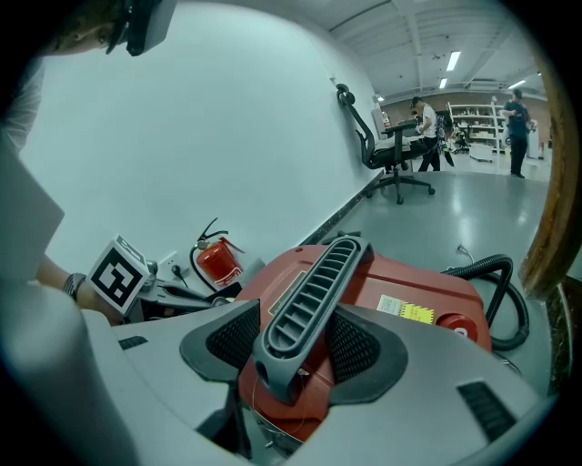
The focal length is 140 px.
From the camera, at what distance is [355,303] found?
0.113 m

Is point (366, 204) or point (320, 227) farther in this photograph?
point (366, 204)

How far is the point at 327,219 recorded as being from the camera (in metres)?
1.007

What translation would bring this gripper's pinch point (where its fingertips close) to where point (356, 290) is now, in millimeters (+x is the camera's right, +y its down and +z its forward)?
(68, 1, 12)

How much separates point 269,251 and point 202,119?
70.2cm

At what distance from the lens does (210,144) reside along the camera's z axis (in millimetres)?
460

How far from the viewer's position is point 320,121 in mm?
851

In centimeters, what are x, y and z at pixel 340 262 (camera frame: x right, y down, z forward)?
(3.6, 2.2, 10.0)

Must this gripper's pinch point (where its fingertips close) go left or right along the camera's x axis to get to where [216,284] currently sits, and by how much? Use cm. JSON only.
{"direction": "left", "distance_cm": 28.1}

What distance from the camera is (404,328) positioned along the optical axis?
0.047m

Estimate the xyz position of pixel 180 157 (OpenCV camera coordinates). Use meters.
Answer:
(-0.431, -0.296, 0.397)

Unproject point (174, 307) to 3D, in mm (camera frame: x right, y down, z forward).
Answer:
(-167, 102, 143)

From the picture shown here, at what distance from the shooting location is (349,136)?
1121 millimetres

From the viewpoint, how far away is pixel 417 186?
1140 mm

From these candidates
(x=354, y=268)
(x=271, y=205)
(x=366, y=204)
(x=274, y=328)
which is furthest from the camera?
(x=366, y=204)

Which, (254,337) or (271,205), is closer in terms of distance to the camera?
(254,337)

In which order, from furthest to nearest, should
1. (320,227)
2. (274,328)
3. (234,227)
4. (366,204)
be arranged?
(366,204) → (320,227) → (234,227) → (274,328)

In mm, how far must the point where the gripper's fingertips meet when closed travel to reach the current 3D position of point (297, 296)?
20

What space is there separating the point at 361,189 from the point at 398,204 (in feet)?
1.472

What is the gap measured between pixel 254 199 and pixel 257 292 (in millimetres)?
552

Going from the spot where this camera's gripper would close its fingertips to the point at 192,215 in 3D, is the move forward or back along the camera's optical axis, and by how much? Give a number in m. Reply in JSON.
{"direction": "forward", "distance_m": 0.357}

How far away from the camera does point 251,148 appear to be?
0.578 m

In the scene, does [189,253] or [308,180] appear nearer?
[189,253]

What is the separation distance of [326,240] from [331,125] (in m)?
0.946

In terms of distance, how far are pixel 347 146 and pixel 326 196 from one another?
0.631 metres

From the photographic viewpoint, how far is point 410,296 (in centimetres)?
9.1

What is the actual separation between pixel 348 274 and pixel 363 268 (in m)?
0.051
